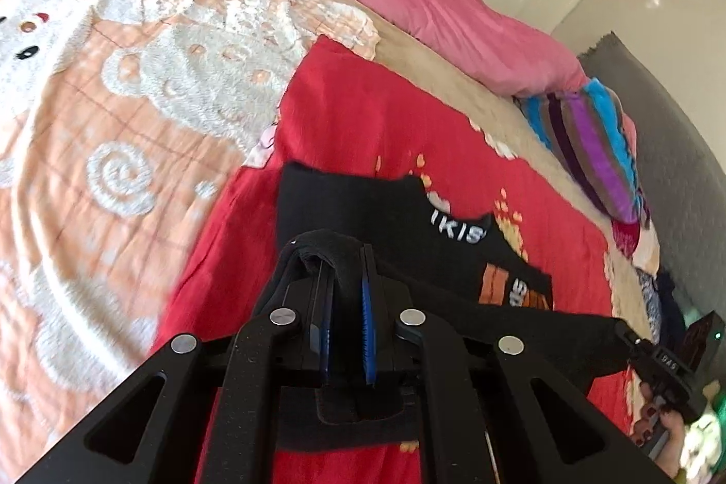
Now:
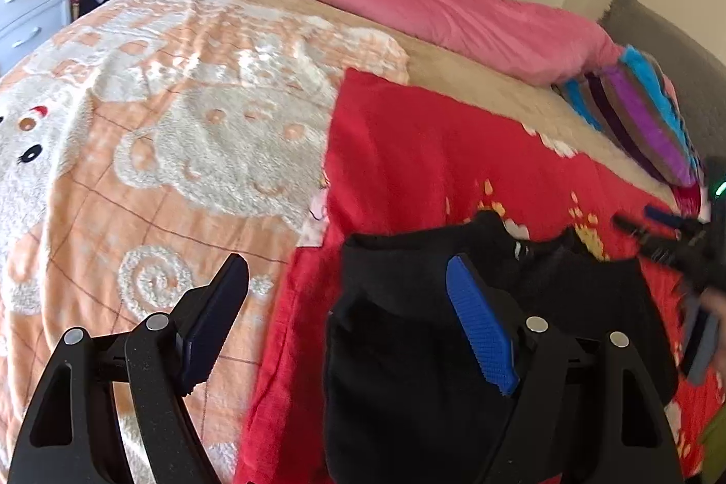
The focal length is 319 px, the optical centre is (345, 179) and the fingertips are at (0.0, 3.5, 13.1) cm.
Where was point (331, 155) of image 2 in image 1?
[287, 100]
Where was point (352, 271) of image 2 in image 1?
[284, 190]
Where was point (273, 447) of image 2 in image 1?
[190, 319]
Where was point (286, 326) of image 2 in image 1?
[220, 223]
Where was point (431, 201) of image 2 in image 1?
[365, 155]
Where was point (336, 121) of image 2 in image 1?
[299, 75]
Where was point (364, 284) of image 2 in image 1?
[292, 201]
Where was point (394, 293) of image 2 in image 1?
[314, 210]
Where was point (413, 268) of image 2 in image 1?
[337, 199]
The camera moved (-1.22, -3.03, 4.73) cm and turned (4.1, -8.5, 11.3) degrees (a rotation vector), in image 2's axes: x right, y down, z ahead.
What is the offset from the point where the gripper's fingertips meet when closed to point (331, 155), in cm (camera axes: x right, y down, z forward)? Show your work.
Same point in image 1: (287, 100)
Lens distortion: too large to triangulate
Estimated depth ≈ 27.3 cm
Right of the camera = (x − centre x) × depth / focal length = (331 − 345) × 27.3 / 319 = -1.2 cm
Down from the camera = (y − centre y) × depth / focal length = (155 − 179) × 27.3 / 319 = -2.1 cm
Offset = (right, down, depth) − fingertips = (-1.2, -2.1, 27.3) − (0.0, 3.5, 13.1) = (-1.2, -5.6, 14.2) cm
If I closed now, would that point be between the fingertips? no
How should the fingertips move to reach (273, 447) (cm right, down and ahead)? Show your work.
Same point in image 1: (190, 319)
Lens distortion: too large to triangulate
Estimated depth ≈ 12.5 cm
Right of the camera ≈ -4.0 cm
Down from the camera ≈ 14.7 cm
Offset = (right, down, depth) − fingertips = (-4.0, 14.7, 12.5) − (0.0, 3.5, 13.1) = (-4.0, 11.2, -0.6) cm
If I closed now, would that point be between the fingertips? no
